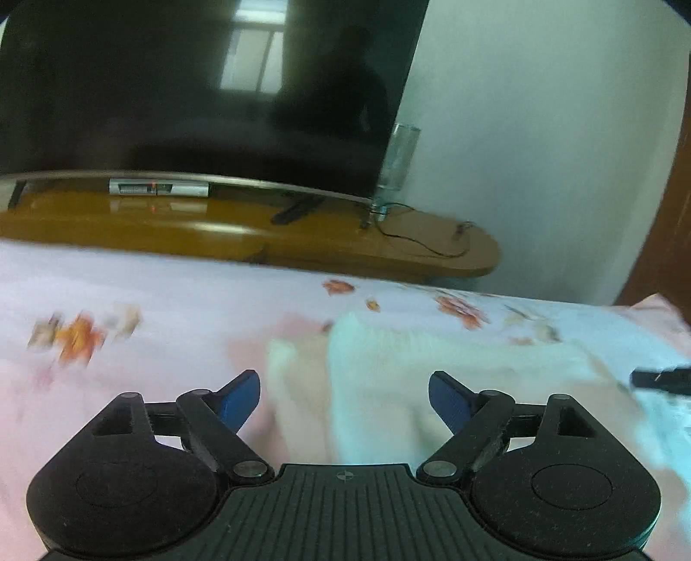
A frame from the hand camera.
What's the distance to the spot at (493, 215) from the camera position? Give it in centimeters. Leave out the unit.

112.9

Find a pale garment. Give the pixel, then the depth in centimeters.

(389, 380), 24.8 cm

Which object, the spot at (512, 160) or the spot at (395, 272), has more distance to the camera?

spot at (512, 160)

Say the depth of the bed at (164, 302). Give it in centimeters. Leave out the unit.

25.4

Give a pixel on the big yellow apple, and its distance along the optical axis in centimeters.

no big yellow apple visible

